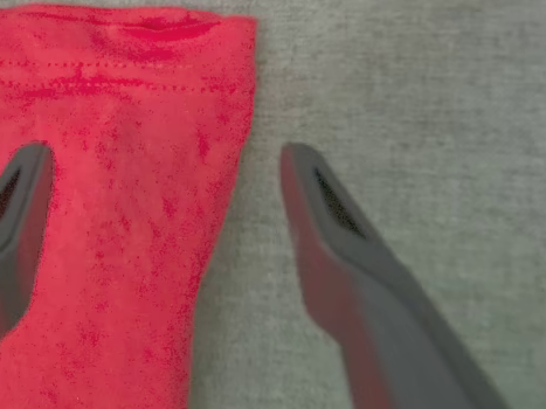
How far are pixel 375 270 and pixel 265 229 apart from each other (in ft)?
0.200

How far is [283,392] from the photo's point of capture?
0.143 m

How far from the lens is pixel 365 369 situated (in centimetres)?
7.9

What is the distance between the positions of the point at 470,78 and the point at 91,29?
3.82 inches

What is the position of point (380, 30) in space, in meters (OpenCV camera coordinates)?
(0.027, -0.044, 0.148)

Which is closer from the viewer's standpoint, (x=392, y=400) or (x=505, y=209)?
(x=392, y=400)

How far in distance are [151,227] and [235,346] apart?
35 mm

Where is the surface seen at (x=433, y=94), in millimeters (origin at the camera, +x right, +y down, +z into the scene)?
(38, -27, 147)

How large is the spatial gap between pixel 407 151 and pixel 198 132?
51mm

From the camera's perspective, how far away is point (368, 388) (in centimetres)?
7.8

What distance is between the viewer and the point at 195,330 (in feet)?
0.468

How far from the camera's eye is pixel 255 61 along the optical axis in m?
0.147

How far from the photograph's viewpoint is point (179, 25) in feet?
0.477

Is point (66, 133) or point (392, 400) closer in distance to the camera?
point (392, 400)

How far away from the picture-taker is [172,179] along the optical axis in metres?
0.144

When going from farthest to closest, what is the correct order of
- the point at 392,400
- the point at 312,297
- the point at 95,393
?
the point at 95,393, the point at 312,297, the point at 392,400

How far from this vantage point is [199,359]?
143 mm

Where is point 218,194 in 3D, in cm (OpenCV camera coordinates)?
(-1.4, -0.3, 14.4)

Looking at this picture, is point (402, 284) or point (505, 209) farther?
point (505, 209)

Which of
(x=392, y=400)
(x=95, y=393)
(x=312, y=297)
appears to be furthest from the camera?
(x=95, y=393)

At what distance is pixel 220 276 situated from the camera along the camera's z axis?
143 millimetres

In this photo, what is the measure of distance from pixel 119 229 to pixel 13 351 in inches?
1.64

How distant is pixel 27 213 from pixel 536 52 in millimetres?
126
